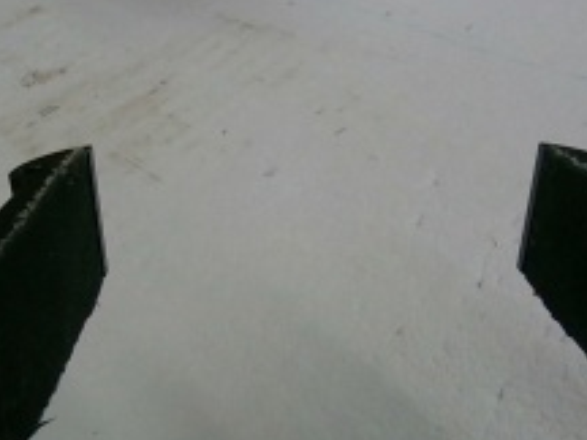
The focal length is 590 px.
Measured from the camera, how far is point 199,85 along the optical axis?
248 mm

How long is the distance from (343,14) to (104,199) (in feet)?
0.480

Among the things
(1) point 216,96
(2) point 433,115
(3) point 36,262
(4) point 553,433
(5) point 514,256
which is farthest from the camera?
(1) point 216,96

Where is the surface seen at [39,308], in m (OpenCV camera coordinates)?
(-0.036, 0.013, 0.083)

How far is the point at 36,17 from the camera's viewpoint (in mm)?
312

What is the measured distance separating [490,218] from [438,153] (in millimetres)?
33

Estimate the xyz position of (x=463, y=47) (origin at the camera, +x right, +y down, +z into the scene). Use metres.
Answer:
(0.070, -0.072, 0.248)

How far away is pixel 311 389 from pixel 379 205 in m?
0.067

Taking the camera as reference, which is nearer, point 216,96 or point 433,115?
point 433,115

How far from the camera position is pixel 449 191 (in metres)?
0.192

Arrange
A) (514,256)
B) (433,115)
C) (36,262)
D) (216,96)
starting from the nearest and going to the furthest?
(36,262), (514,256), (433,115), (216,96)

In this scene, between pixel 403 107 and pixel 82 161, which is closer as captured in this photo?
pixel 82 161

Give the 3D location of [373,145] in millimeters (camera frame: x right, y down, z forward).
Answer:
(28, -27, 212)

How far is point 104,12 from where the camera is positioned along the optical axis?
30.7 centimetres

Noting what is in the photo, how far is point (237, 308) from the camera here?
0.553ft

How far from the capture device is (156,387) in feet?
0.504

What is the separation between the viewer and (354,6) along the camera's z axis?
0.926ft

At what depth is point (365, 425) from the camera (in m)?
0.142

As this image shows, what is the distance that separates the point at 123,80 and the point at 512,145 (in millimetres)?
163

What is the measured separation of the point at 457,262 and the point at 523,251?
61mm

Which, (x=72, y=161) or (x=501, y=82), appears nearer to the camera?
(x=72, y=161)

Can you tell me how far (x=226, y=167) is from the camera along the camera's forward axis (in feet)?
0.692

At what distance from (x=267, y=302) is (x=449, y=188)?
0.234ft
